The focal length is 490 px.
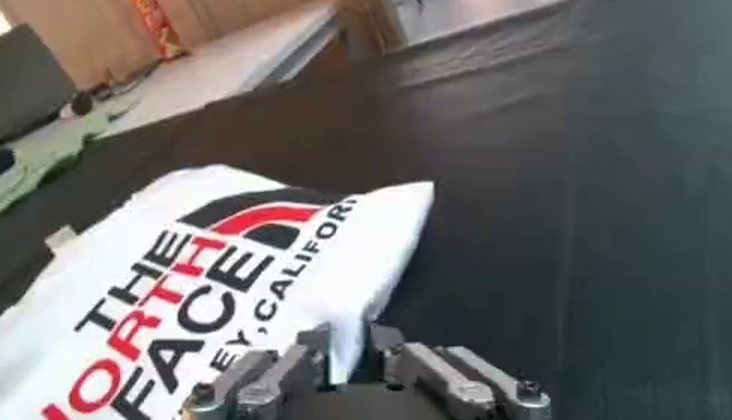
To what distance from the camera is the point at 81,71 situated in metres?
1.772

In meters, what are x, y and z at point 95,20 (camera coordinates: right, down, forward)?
(-0.920, -0.644, 1.589)

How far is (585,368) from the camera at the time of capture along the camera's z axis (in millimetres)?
186

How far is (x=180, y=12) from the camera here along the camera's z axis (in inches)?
59.27

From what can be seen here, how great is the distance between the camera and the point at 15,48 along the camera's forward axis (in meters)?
1.316

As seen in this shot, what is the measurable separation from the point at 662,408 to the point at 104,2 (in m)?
1.849

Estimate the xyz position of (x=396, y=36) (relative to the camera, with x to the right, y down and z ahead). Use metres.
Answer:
(0.064, -0.376, 1.078)

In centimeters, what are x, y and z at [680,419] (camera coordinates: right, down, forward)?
(10.0, 6.7, 16.1)

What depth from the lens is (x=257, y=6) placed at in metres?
1.402

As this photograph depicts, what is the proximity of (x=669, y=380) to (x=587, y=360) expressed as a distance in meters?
0.026

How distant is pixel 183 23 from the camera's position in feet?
4.987

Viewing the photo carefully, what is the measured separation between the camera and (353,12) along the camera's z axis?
114.7 centimetres

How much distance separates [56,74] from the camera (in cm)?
134.5

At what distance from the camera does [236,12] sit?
1431 mm
